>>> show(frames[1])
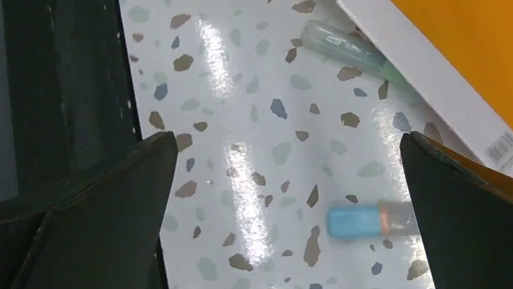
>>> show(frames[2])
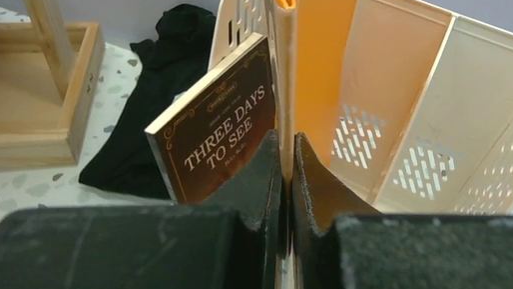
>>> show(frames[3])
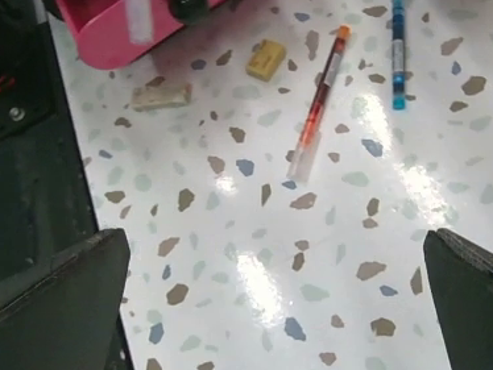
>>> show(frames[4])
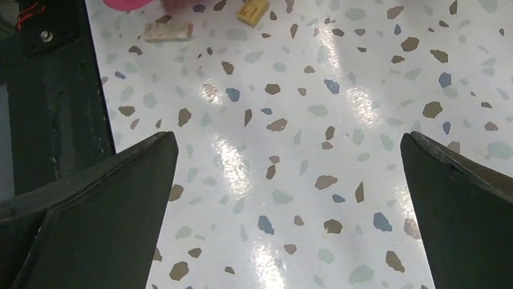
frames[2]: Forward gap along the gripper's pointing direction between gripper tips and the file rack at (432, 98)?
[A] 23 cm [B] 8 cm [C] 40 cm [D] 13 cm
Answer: D
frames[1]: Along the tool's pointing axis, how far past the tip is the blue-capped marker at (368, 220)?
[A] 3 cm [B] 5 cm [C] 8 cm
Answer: A
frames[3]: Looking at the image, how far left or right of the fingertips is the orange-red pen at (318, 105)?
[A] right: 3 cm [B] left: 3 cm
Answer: A
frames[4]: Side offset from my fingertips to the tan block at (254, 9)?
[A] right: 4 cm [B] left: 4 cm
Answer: B
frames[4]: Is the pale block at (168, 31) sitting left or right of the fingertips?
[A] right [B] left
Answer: B
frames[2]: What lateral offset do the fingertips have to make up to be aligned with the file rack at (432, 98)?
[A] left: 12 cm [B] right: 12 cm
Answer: B
